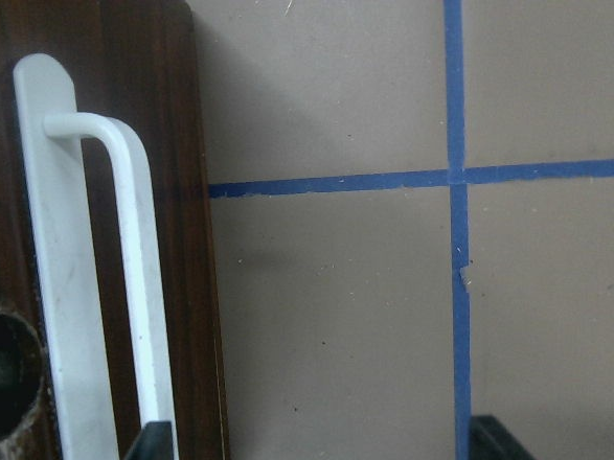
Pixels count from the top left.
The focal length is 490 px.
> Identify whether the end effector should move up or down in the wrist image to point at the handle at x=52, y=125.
up
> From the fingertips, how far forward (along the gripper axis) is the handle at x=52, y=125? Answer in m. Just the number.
0.01
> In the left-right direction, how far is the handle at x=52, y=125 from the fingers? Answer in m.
0.09 left
